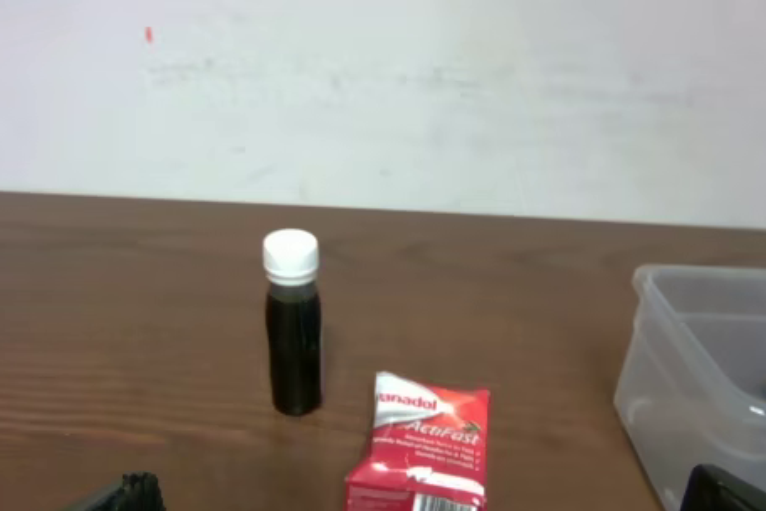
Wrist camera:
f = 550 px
Passing an item from the spot of the red Panadol packet at (415, 484) to the spot of the white cap at (293, 259), which image direction does it move: left or right?
[a] left
[b] right
Answer: a
Suppose the frame gets spun around a half turn. Would the white cap at (293, 259) then be to the right or left of the red Panadol packet at (415, 484)?
[a] left
[b] right
Answer: b
Placing ten identical items end to end, which would make the longer row: ten of the white cap at (293, 259) or the red Panadol packet at (415, 484)?
[a] the white cap
[b] the red Panadol packet
Answer: b
Would the red Panadol packet at (415, 484) fit inside a box that only just holds the white cap at (293, 259)?
[a] yes
[b] no
Answer: b
